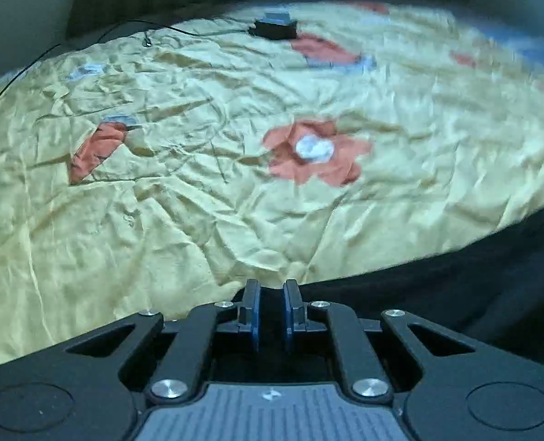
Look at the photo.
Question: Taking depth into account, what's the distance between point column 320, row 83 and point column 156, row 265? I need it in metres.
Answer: 0.29 metres or so.

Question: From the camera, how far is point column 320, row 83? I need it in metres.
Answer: 0.38 metres or so.

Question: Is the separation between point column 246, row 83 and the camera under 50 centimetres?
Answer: yes

